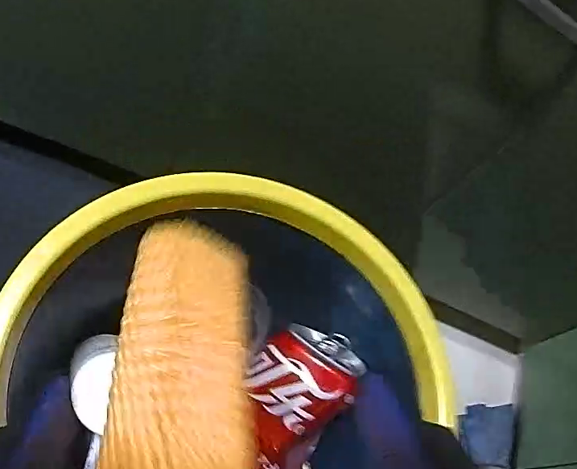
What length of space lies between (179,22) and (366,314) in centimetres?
45.2

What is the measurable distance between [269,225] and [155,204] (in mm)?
64

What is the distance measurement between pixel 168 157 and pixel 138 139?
0.200 ft

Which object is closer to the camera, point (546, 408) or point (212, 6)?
point (212, 6)

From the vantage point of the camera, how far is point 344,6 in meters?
0.495

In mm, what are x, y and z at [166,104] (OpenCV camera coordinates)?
(-176, -193, 697)

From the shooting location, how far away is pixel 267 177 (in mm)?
795

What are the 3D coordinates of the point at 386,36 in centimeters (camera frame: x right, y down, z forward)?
(11.4, -21.7, 51.4)

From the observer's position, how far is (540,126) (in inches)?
21.72

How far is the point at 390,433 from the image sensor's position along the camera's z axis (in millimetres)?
104

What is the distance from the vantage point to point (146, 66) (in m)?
0.637

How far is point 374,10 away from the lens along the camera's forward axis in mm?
489

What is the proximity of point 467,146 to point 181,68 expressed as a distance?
0.392m

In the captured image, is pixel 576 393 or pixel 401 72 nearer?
pixel 401 72

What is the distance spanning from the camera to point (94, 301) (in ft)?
0.773

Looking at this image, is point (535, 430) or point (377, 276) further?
point (535, 430)

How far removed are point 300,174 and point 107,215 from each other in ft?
1.850

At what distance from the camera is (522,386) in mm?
1055

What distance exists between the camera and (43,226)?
85.8 cm

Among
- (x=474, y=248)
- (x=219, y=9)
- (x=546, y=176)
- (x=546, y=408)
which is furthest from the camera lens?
(x=546, y=408)

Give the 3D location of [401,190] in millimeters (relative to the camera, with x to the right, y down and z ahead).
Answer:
(171, -66, 737)

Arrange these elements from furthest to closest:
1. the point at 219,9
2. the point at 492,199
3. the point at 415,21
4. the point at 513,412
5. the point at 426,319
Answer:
the point at 513,412
the point at 492,199
the point at 219,9
the point at 415,21
the point at 426,319

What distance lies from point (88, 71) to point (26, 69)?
0.126 m
